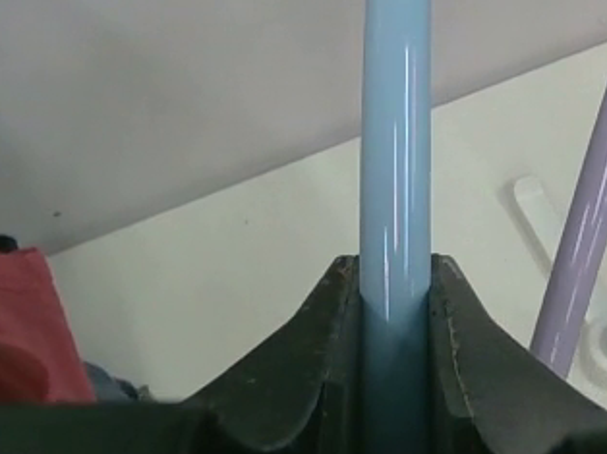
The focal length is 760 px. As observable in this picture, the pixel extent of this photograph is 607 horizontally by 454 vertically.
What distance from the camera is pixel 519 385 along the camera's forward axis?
0.272ft

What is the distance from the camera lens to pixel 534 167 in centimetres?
73.5

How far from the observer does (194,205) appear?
0.762 metres

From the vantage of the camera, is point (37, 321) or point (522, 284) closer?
point (37, 321)

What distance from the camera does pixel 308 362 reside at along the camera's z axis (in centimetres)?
9.4

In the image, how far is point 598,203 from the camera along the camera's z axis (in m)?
0.193

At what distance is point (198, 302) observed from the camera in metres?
0.699

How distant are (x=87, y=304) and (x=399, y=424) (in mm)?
636

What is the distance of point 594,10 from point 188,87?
17.59 inches

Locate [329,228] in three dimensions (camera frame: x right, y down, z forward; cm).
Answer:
(2.6, 0.1, 72.6)

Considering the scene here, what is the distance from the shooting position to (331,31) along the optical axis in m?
0.668

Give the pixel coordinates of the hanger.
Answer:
[397, 43]

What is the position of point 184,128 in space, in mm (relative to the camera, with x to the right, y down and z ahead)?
(-106, -90, 697)

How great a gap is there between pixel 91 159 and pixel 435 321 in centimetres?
61.8

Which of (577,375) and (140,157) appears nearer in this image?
(577,375)

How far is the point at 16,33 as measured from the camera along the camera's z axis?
1.854 ft

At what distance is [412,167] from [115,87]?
21.66 inches
